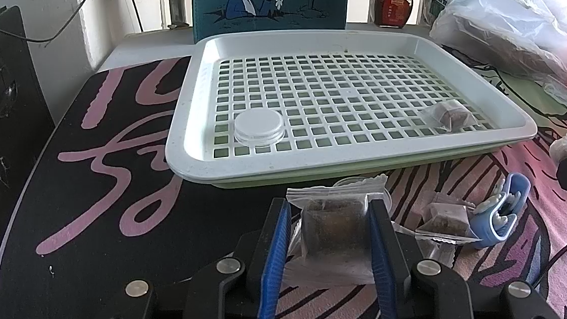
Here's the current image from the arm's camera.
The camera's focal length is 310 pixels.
1. With only the camera's flash lighting them and equally reflective surfaces, which should I tell someone will look brighter, the white-lidded round jar at column 259, row 126 or the red-lidded jar at column 393, row 2?
The white-lidded round jar.
2. From the camera's view, to catch the red-lidded jar at column 393, row 2 before it topples sideways into the white-lidded round jar at column 259, row 126, put the support on its right or left side?
Left.
3. Reading the picture like a line of English text, which of the red-lidded jar at column 393, row 2 or the white-lidded round jar at column 259, row 126 would you reach first?
The white-lidded round jar.
